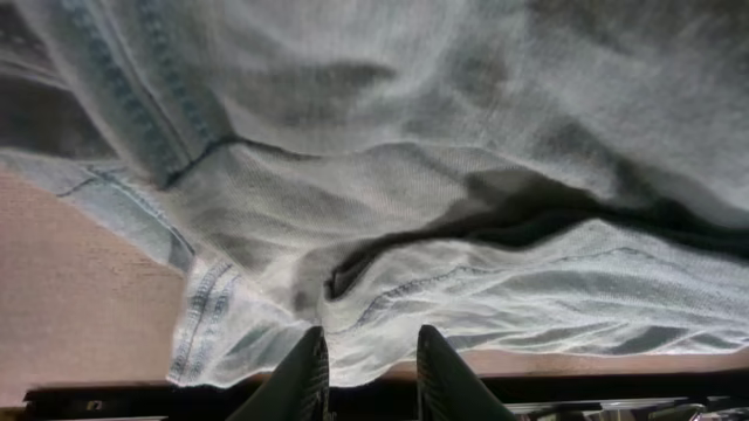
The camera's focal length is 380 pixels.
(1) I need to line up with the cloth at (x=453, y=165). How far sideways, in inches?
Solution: right: 0.8 inches
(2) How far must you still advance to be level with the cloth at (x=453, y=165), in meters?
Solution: 0.023 meters
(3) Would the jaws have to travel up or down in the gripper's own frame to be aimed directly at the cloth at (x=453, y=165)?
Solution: up
